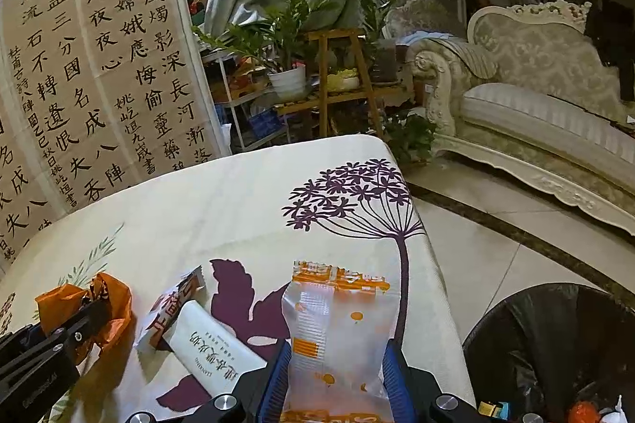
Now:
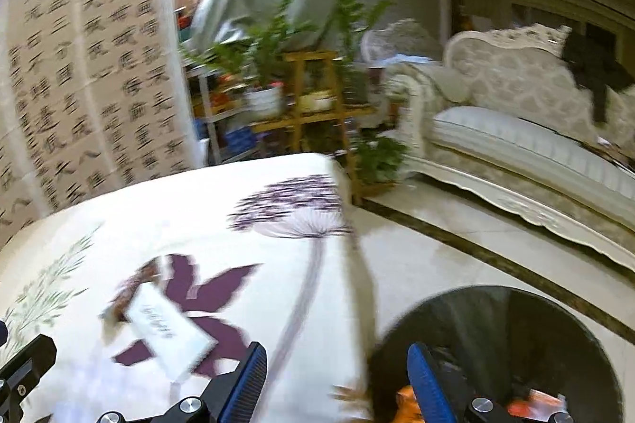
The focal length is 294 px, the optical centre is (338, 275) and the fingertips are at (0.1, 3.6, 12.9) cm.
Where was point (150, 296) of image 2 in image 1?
[195, 319]
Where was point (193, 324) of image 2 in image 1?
[253, 353]
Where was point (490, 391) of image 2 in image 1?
[555, 394]
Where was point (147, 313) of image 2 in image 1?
[194, 343]
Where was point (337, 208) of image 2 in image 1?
[409, 199]
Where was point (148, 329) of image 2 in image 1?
[197, 363]
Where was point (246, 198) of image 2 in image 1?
[299, 187]
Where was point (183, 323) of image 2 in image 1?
[240, 354]
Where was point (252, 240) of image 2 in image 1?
[317, 240]
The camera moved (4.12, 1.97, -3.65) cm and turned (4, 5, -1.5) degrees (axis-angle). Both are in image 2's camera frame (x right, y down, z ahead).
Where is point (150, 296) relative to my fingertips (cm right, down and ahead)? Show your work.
Same point in image 1: (195, 319)
Lens distortion: significant, but it mostly cancels in the depth
With the camera's turn undone = (195, 319) rotated by (-4, -5, 1.5) degrees = (158, 339)
Shift in y = 339 − 296 = 43 px
Pixels from centre = 339 − 275 = 64 px
Depth = (focal length × move down − pixels from centre × move ahead) / shift = (294 × 1.97 − 64 × (-3.65)) / 43 = (579.18 − (-233.6)) / 43 = 812.78 / 43 = 18.9 cm
Right of the camera ≈ -14.2 cm
Down from the camera ≈ 1.6 cm
Offset = (right, down, depth) − fingertips = (-14.2, 1.6, 18.9) − (0.1, 3.6, 12.9) = (-14.3, -2.0, 6.0) cm
Is that point where the fingertips would close? no
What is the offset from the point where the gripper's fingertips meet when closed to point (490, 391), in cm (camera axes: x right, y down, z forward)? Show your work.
Same point in image 1: (555, 394)
Lens distortion: too large to triangulate
Estimated depth ≈ 27.5 cm
Right of the camera ≈ 16.8 cm
Down from the camera ≈ 12.8 cm
Offset = (right, down, depth) − fingertips = (16.8, 12.8, 27.5) − (0.1, 3.6, 12.9) = (16.7, 9.2, 14.6) cm
Is that point where the fingertips would close? no
